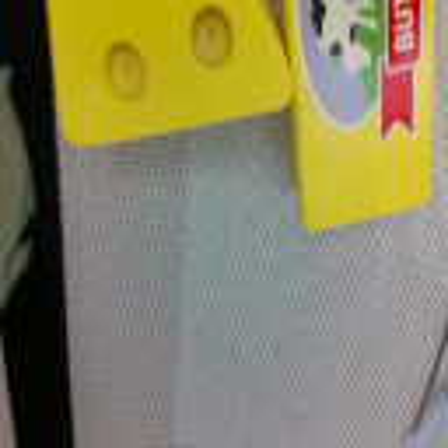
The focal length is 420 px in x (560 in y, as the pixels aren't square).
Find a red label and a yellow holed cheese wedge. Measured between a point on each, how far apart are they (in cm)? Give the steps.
Red label: pixel (397, 99), depth ~ 10.2 cm
Yellow holed cheese wedge: pixel (166, 71), depth ~ 8.3 cm
Gap in the image plane ~ 5.3 cm
Depth gap = 10.2 - 8.3 = 1.9 cm
Straight-line distance = sqrt(gap in the image plane**2 + depth gap**2) = sqrt(5.3**2 + 1.9**2) = 5.6 cm
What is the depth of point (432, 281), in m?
0.140
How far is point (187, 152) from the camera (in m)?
0.122
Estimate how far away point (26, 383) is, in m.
0.143
